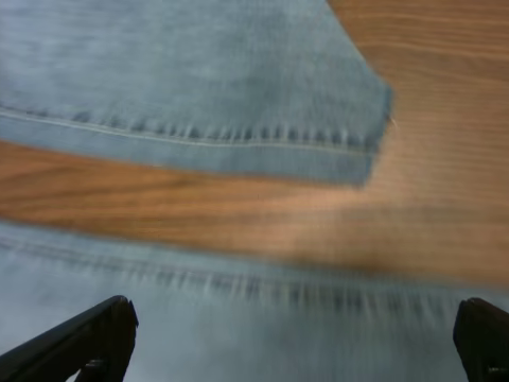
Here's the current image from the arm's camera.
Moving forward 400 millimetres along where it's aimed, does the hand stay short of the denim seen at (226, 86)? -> no
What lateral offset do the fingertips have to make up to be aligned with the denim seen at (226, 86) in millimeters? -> 50 millimetres left
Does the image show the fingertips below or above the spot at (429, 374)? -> above
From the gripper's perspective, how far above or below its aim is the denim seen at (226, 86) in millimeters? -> 36 millimetres up
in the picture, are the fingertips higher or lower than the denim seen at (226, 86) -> lower
